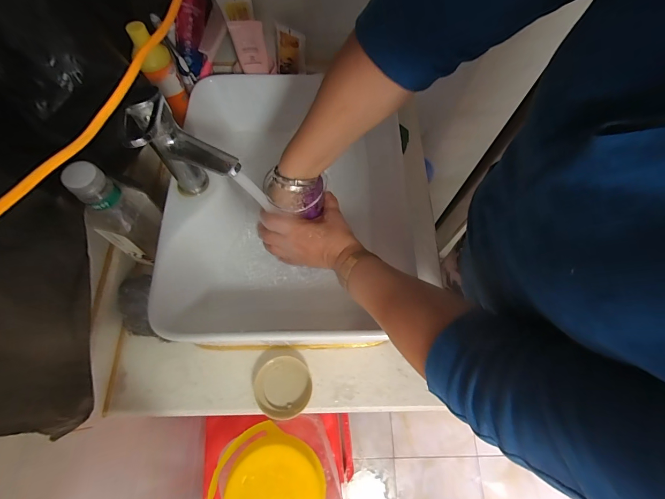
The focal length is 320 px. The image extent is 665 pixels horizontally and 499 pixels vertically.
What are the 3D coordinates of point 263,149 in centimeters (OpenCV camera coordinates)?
(-12.7, -18.5, 59.2)

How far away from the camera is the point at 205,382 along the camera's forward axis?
47.8cm

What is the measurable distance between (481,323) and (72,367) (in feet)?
1.291

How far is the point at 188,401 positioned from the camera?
1.526 ft

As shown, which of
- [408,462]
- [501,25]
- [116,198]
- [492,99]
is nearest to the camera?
[501,25]

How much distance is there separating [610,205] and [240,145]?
0.545m

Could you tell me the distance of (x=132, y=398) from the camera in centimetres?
46.1

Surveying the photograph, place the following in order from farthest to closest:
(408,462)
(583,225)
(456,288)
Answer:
1. (408,462)
2. (456,288)
3. (583,225)

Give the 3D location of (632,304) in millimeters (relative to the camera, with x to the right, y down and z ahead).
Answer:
(123, 23, 133)

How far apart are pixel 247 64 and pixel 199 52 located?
90mm

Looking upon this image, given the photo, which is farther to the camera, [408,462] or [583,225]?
[408,462]

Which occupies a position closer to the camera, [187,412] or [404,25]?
[404,25]

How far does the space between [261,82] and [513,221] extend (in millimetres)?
489

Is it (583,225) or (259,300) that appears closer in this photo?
(583,225)

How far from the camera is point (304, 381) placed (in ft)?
1.587

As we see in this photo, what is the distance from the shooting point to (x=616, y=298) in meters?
0.137

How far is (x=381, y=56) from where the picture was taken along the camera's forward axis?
11.07 inches

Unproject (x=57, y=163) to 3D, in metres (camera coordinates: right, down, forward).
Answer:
(-0.202, -0.064, 0.237)

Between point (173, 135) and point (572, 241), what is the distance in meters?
0.390

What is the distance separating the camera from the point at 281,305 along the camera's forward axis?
0.500m

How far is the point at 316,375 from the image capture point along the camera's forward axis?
0.488m

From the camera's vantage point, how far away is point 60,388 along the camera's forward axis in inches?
12.15

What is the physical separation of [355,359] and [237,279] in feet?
0.730
